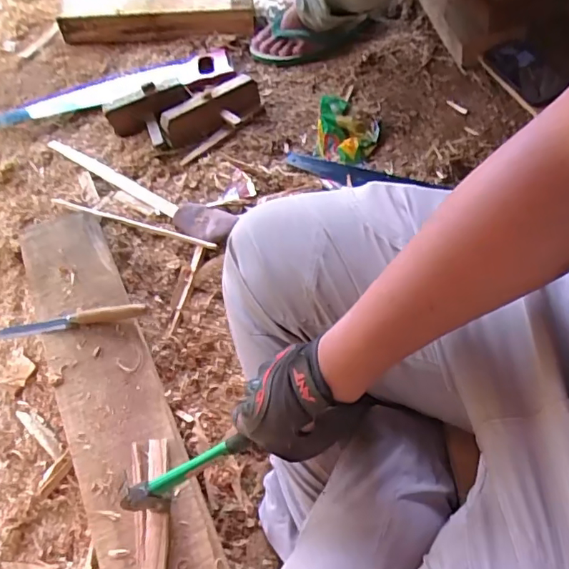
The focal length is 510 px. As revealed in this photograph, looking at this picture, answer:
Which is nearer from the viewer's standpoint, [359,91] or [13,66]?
[359,91]

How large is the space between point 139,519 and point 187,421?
13.5 cm

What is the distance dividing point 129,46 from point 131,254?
0.55m

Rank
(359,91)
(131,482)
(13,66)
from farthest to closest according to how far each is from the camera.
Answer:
(13,66) → (359,91) → (131,482)

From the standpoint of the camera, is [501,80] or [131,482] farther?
[501,80]

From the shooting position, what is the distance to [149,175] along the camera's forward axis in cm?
87.7

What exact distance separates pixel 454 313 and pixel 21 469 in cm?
60.1

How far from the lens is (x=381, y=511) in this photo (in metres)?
0.44

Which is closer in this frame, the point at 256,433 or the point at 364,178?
the point at 256,433

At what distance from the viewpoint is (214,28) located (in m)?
1.10

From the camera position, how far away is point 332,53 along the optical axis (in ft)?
3.46

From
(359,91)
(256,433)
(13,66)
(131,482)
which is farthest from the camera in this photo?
(13,66)

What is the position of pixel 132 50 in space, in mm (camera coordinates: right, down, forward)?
(-322, -496, 1075)

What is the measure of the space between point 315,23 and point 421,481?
80.4cm

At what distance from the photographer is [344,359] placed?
15.54 inches

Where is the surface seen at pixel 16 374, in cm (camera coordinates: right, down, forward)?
(-38.5, 12.9, 73.0)

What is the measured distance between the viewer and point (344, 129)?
88.8 cm

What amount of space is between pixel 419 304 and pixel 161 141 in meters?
0.66

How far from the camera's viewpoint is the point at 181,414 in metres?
0.67

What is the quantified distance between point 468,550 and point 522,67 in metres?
0.83

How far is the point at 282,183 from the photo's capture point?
33.91 inches

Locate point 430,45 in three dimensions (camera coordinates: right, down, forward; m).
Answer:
(0.285, -0.466, 0.989)

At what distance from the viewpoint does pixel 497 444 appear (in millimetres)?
377
